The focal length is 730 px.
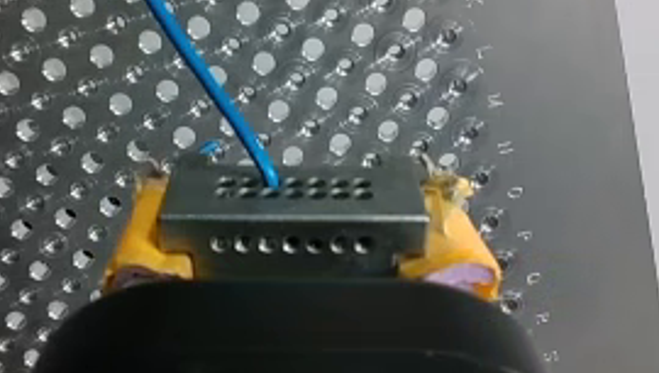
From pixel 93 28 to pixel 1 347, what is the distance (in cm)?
15.5

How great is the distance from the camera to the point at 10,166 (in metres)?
0.296

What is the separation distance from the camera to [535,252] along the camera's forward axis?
313 millimetres

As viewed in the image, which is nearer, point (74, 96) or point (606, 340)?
point (74, 96)

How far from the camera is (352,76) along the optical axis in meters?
0.285

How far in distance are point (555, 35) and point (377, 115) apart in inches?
2.88

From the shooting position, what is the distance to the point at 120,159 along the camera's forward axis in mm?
295

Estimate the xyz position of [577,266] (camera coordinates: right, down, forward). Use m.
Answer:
(0.104, 0.034, 0.316)

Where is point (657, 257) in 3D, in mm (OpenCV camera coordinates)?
(139, 30, 321)

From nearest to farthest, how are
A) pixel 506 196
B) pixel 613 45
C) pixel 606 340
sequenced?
pixel 613 45, pixel 506 196, pixel 606 340

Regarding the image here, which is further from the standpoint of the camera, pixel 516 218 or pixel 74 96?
pixel 516 218

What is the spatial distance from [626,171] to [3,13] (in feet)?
0.828

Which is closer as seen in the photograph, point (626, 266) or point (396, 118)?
point (396, 118)

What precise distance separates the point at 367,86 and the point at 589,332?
5.80 inches

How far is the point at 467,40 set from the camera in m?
0.280

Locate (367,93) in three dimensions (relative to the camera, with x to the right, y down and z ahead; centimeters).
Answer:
(1.5, -3.7, 28.7)

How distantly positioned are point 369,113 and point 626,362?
0.529 ft

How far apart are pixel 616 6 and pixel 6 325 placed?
0.286 m

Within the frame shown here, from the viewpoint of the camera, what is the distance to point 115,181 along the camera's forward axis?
0.981 ft

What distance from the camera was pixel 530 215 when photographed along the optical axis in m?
0.307

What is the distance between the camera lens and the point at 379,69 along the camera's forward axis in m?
0.284

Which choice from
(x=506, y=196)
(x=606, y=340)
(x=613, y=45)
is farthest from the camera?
(x=606, y=340)

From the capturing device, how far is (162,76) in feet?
0.930
